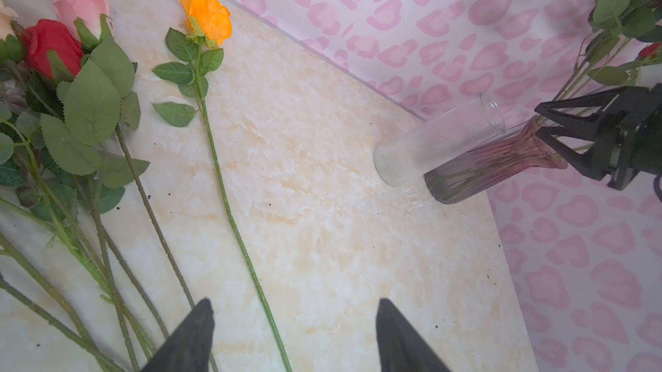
Leave the leftmost of the two items and take the other. Which one gets taken, the pink rose near <82, 3> or the orange rose near <210, 24>? The orange rose
Hit the pink rose near <82, 3> from its right side, as seen in the image: would it move toward the picture's middle? No
Suppose the photo fades out column by column, beginning on the left. Is the orange rose near <210, 24> gone before the middle of the picture? Yes
